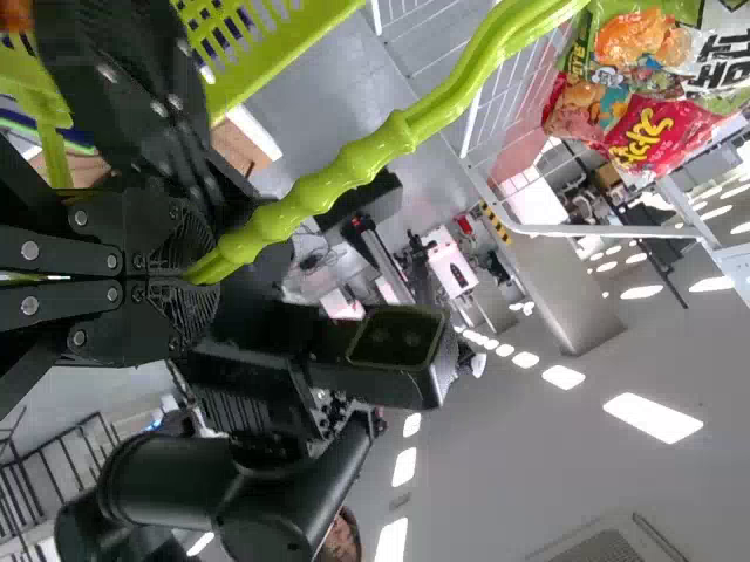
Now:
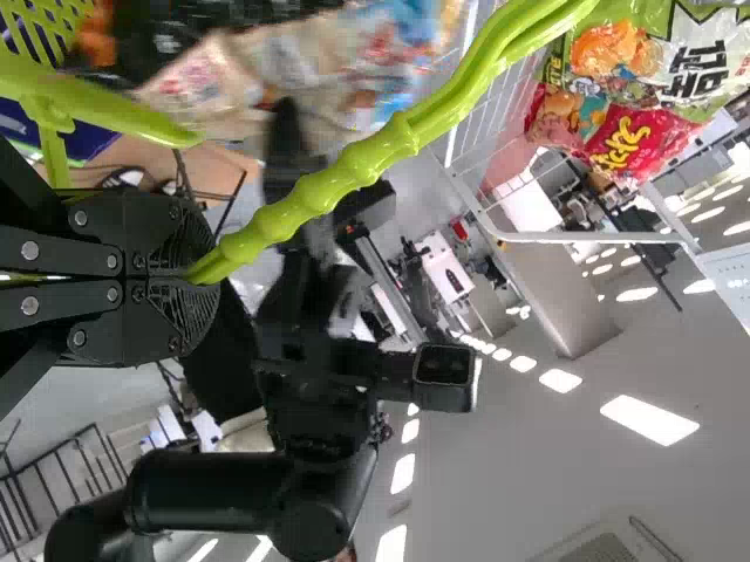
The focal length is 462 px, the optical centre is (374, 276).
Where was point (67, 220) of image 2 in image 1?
on the gripper
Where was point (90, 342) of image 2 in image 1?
on the gripper
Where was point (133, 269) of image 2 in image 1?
on the gripper
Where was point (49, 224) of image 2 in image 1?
on the gripper
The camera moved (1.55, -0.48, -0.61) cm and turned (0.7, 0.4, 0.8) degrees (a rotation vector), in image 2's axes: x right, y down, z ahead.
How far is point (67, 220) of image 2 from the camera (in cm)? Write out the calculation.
Same point in image 1: it moves with the camera, so can't triangulate
Depth by eye ~ 12.2 cm
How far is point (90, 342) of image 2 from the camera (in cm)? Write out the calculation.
Same point in image 1: it moves with the camera, so can't triangulate
Depth by eye ~ 13.1 cm
